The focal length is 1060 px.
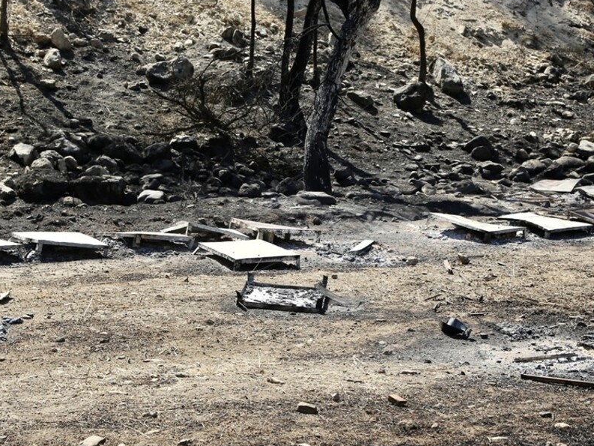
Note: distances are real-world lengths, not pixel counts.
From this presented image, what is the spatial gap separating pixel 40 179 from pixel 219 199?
201 cm

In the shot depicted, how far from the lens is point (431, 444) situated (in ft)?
16.0

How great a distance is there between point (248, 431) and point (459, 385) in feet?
4.65

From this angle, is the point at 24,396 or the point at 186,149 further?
the point at 186,149

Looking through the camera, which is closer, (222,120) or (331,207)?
(331,207)

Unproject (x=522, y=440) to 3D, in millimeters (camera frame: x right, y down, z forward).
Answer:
(1043, 1007, 4990)

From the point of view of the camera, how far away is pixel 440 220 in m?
11.4

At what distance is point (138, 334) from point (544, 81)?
15010mm

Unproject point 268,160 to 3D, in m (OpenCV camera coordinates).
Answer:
(-0.38, -0.84, 14.14)

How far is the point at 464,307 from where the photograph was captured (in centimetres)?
777

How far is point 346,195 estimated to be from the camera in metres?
12.8

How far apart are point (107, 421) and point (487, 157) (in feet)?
38.3

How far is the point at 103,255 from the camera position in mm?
9229

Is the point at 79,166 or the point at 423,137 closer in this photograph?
the point at 79,166

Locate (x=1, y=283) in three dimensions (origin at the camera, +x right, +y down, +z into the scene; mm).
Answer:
(-2227, 458, 7907)

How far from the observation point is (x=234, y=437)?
4.81m

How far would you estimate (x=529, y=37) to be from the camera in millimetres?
21848

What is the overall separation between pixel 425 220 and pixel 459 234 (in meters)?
0.73

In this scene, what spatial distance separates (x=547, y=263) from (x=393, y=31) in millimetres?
11542

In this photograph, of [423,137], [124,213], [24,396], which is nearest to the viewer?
[24,396]

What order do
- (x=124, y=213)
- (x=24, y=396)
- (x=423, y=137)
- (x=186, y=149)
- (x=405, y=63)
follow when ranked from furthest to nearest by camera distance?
1. (x=405, y=63)
2. (x=423, y=137)
3. (x=186, y=149)
4. (x=124, y=213)
5. (x=24, y=396)

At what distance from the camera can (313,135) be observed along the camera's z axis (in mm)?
13090

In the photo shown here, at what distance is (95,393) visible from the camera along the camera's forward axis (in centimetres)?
535
